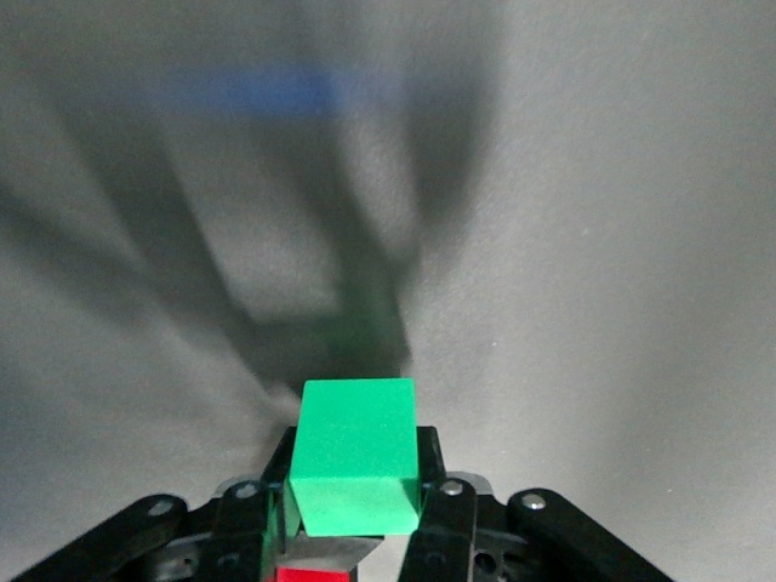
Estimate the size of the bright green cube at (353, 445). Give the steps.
Physical size ≈ 4.6 cm
Edges: (351, 379), (356, 535)
Apparent size = √((356 − 351)² + (535 − 379)²) = 156 px
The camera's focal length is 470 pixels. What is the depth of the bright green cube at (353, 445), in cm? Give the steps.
Distance from the camera = focal length × physical size ÷ apparent size = 470 × 4.6 ÷ 156 = 13.9 cm
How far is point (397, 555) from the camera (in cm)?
27.6
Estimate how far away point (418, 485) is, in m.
0.124
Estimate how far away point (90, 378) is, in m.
0.153
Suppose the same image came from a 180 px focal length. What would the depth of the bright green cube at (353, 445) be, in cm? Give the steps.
Distance from the camera = focal length × physical size ÷ apparent size = 180 × 4.6 ÷ 156 = 5.3 cm
